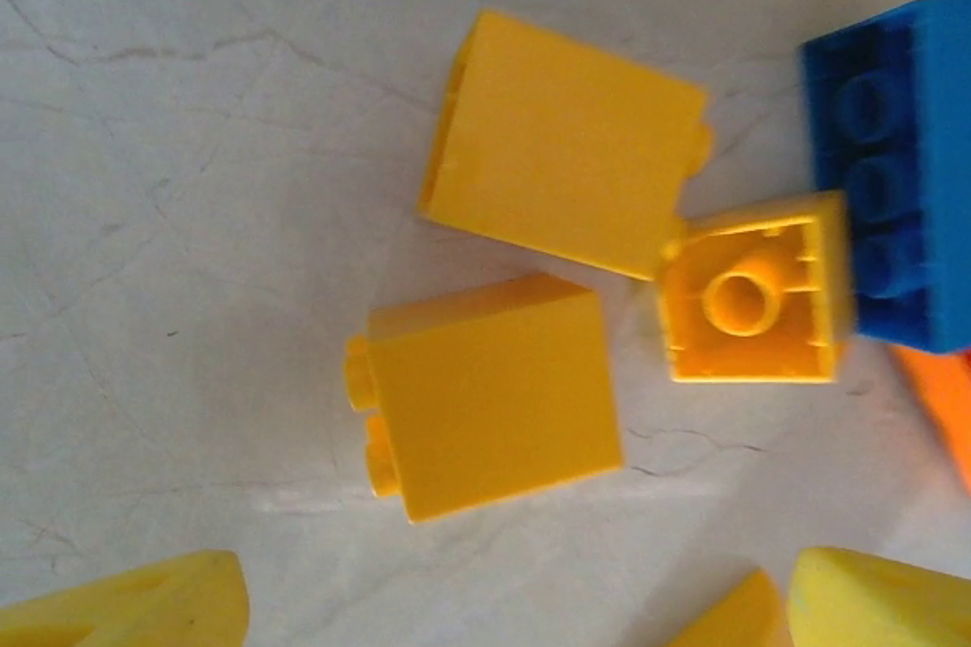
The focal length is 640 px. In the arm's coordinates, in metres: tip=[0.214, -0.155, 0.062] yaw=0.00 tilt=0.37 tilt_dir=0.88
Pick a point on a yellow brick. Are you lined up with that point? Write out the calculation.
Yellow brick: pixel (485, 379)
Spot straight below the gripper: (462, 468)
Gap right in the picture ≈ -0.002 m
Gap up in the picture ≈ 0.028 m
Picture right, in the arm's axes = (cos(yaw), sin(yaw)) = (cos(0.00), sin(0.00)) = (1.000, 0.000)
Picture up, in the arm's axes = (-sin(yaw), cos(yaw)) = (0.000, 1.000)
Move = gap right × picture right + gap up × picture up = -0.002 × (1.000, 0.000) + 0.028 × (0.000, 1.000) = (-0.002, 0.028) m
New position = tip + move = (0.214, -0.155) + (-0.002, 0.028) = (0.212, -0.127) m
Distance to move = √((-0.002)² + 0.028²) = 0.028 m
Lined up (within 0.02 m)? 0.028 ≥ 0.02, so no
